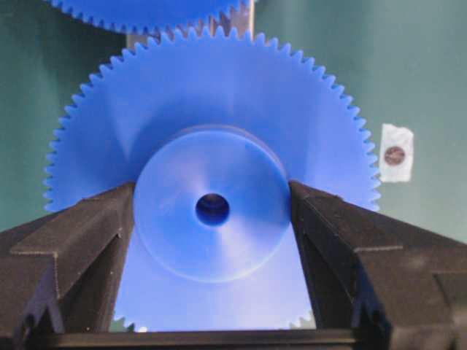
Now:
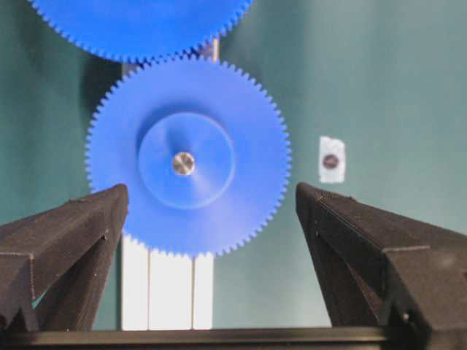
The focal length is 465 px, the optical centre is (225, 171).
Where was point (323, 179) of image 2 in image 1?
[384, 177]
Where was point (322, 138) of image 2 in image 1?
[384, 126]
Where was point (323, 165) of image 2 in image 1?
[385, 160]
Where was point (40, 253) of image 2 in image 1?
on the gripper
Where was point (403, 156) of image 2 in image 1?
out of view
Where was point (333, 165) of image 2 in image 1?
[397, 160]
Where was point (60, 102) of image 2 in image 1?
[47, 81]
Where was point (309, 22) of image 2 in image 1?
out of view
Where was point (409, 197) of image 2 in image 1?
out of view
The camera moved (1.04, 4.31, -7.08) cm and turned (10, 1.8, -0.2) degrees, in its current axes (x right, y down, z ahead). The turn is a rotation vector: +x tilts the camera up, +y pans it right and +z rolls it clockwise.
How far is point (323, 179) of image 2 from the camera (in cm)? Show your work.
In image 1: (384, 177)
Lens distortion: small
Without the rotation = (384, 177) rotated by (-10, -1.8, 0.2) degrees = (370, 259)
Disparity in y = 259 - 179 = 80 px
Pixels from centre = 259 - 171 = 88 px
Depth = (focal length × move down - pixels from centre × move ahead) / disparity = (465 × 4.31 - 88 × (-7.08)) / 80 = (2004.15 - (-623.04)) / 80 = 2627.19 / 80 = 32.8 cm
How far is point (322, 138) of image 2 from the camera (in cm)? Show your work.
In image 1: (384, 126)
Lens distortion: small
Without the rotation = (384, 126) rotated by (-10, -1.8, 0.2) degrees = (368, 208)
Disparity in y = 208 - 138 = 70 px
Pixels from centre = 208 - 171 = 37 px
Depth = (focal length × move down - pixels from centre × move ahead) / disparity = (465 × 4.31 - 37 × (-7.08)) / 70 = (2004.15 - (-261.96)) / 70 = 2266.11 / 70 = 32.4 cm
